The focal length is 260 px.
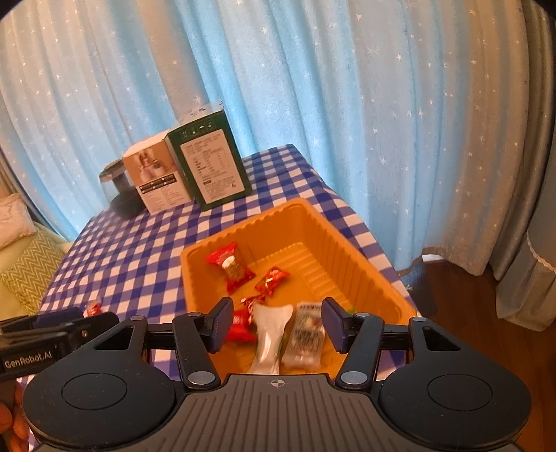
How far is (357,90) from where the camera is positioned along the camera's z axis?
0.670 m

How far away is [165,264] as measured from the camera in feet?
1.570

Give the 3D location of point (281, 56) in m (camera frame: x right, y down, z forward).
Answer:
(0.013, -0.520, 0.604)

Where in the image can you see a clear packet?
(305,336)

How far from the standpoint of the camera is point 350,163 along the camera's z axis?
0.846 meters

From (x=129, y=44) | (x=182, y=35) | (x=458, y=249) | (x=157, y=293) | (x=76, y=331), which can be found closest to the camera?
(x=76, y=331)

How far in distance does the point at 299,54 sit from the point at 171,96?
1.337 ft

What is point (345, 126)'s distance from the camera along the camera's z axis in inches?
29.66

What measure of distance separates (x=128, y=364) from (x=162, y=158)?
0.611 metres

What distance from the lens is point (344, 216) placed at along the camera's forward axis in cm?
45.0

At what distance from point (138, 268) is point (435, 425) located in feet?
1.828

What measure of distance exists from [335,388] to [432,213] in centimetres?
114.2

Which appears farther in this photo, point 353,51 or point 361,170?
point 361,170

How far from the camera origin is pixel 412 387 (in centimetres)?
5.0

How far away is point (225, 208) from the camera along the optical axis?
570 mm

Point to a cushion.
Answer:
(28, 268)

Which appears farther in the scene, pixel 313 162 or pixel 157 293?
pixel 313 162

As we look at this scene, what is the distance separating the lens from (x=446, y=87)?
2.004 feet

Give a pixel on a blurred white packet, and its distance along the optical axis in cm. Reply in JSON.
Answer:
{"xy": [271, 334], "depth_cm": 28.6}

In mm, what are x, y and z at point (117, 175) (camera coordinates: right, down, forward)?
(-454, -186, 627)
